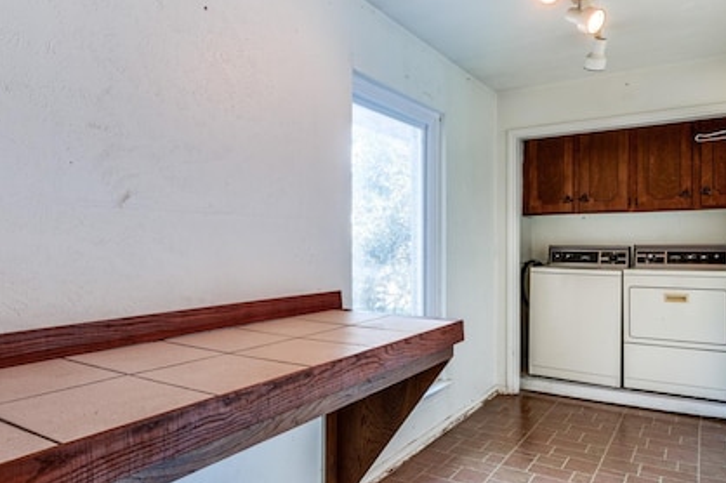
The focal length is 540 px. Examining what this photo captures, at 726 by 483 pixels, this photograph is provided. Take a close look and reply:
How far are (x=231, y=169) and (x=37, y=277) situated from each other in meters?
0.77

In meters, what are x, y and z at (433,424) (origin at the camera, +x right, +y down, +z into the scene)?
(0.44, 1.16, 3.40)

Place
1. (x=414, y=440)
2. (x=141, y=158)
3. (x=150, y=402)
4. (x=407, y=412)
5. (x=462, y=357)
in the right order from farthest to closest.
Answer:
(x=462, y=357)
(x=414, y=440)
(x=407, y=412)
(x=141, y=158)
(x=150, y=402)

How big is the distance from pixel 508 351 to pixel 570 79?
7.08 feet

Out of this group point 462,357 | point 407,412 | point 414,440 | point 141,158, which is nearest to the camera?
point 141,158

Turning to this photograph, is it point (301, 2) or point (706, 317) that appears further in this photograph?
point (706, 317)

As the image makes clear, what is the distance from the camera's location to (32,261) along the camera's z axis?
55.1 inches

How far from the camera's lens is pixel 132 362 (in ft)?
4.48

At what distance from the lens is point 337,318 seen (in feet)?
7.04

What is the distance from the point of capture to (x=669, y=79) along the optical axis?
3.76 metres

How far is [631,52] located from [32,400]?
3.76 m

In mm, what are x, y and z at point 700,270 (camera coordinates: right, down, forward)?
(2497, 214, 4028)

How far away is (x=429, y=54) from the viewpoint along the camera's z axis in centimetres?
336

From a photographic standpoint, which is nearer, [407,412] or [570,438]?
[407,412]

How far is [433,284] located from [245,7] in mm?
1955

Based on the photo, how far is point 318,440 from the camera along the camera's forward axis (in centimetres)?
239

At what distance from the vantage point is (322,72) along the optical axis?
2430 mm

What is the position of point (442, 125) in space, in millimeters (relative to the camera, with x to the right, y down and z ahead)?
(506, -739, 3514)

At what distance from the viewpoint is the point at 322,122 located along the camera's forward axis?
2.42 meters

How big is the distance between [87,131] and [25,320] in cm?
54

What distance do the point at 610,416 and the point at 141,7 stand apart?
3.82 meters

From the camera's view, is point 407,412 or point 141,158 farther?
point 407,412

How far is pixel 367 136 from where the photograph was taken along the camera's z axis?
2993 millimetres
